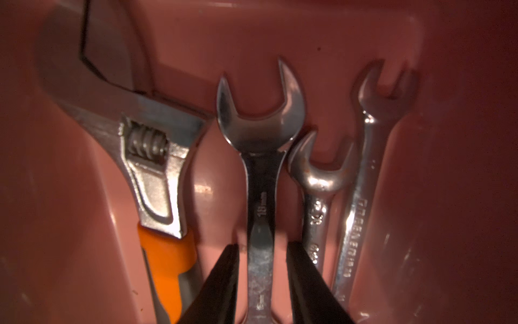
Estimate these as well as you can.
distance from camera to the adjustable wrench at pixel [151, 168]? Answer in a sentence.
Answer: Seen from the camera, the adjustable wrench at pixel [151, 168] lies at a depth of 66 millimeters.
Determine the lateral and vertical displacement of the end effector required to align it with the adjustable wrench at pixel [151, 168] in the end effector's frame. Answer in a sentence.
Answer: Lining up the fingers on the adjustable wrench at pixel [151, 168] means moving them 43 millimeters left and 55 millimeters up.
